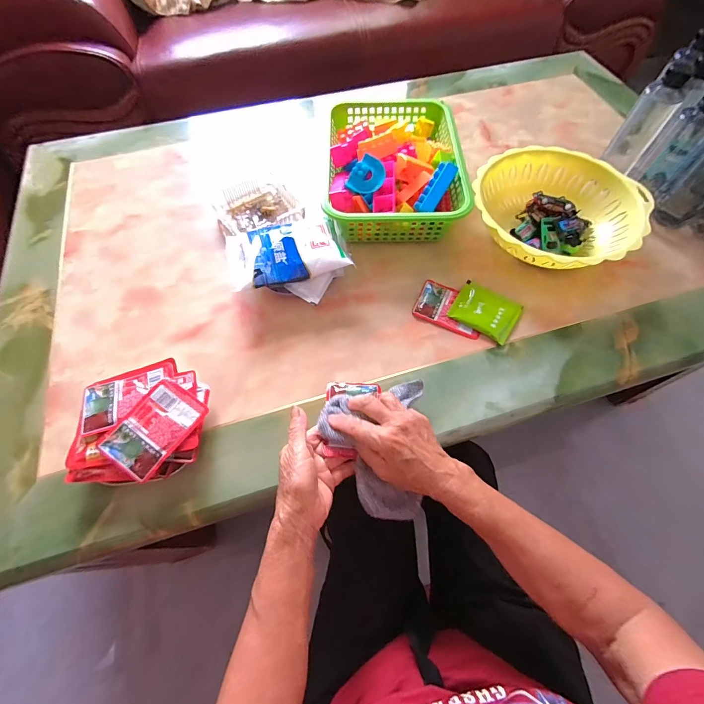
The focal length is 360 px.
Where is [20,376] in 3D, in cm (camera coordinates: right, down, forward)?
(-44.1, 3.2, 47.4)

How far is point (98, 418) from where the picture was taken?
40.0 centimetres

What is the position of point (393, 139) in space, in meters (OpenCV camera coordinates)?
(0.064, -0.322, 0.539)

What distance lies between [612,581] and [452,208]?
49.0cm

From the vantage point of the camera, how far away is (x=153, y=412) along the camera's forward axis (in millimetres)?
401

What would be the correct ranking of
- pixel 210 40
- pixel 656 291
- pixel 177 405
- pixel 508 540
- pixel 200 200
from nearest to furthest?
1. pixel 508 540
2. pixel 177 405
3. pixel 656 291
4. pixel 200 200
5. pixel 210 40

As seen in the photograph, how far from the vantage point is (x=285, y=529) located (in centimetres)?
32.2

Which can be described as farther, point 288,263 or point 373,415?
point 288,263

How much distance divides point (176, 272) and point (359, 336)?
30.8 cm

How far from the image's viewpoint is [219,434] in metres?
0.432

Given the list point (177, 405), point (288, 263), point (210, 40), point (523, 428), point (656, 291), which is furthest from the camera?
point (210, 40)

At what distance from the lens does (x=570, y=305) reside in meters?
0.521

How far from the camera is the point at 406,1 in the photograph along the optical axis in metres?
1.123

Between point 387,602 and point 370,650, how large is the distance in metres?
0.052

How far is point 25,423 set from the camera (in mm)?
445

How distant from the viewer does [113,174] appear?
0.658 metres

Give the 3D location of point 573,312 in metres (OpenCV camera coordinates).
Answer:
(0.320, -0.058, 0.515)

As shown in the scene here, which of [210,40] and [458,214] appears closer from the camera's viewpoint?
[458,214]

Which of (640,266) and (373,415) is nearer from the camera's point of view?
(373,415)

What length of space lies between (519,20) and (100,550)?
1709 millimetres

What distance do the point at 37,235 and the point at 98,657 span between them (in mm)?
859

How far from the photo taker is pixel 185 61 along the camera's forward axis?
1046 mm

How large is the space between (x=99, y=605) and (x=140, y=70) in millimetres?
1385
